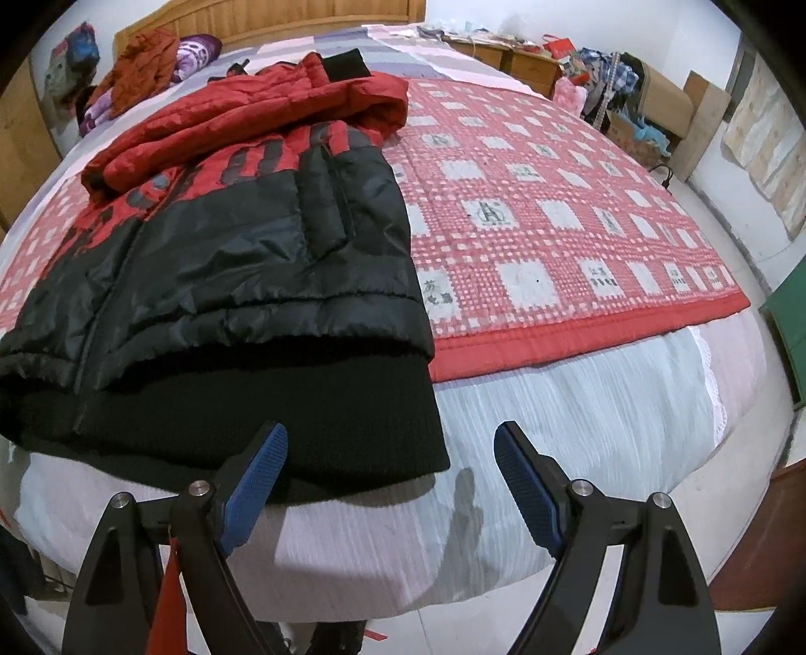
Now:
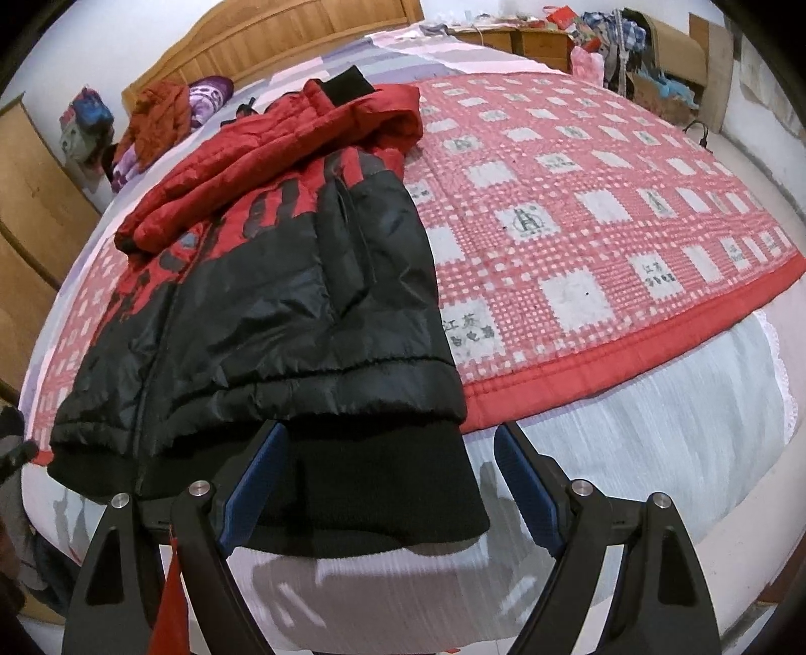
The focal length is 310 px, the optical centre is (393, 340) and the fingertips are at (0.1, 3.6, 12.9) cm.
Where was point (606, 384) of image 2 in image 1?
[550, 357]
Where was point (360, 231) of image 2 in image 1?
[342, 192]
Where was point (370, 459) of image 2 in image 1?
[343, 387]
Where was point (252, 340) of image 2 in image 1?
[225, 273]
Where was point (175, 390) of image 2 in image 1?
[134, 317]
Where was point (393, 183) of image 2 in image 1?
[378, 157]
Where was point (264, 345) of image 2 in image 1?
[239, 277]
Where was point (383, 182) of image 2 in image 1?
[369, 155]
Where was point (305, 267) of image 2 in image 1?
[285, 215]
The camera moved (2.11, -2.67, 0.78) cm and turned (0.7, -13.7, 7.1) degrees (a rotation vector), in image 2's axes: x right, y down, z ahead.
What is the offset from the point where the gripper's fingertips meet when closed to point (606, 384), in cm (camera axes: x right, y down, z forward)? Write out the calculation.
Match in image 1: (550, 357)
Lens distortion: too large to triangulate
Depth ~ 14.3 cm
Right of the camera ~ 12.0 cm
Down from the camera ~ 2.5 cm
From the fingertips = (right, down, depth) - fingertips = (12.0, 2.5, 14.3) - (0.1, 3.6, 12.9) = (11.9, -1.1, 1.4) cm
If I closed now, would that point be between the fingertips? no
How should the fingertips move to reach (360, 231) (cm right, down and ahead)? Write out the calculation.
Match in image 1: (342, 192)
Lens distortion: too large to triangulate
Depth ~ 18.4 cm
Right of the camera ~ -2.1 cm
Down from the camera ~ -6.8 cm
From the fingertips = (right, down, depth) - fingertips = (-2.1, -6.8, 18.4) - (0.1, 3.6, 12.9) = (-2.2, -10.4, 5.5) cm
If I closed now, would that point be between the fingertips? no
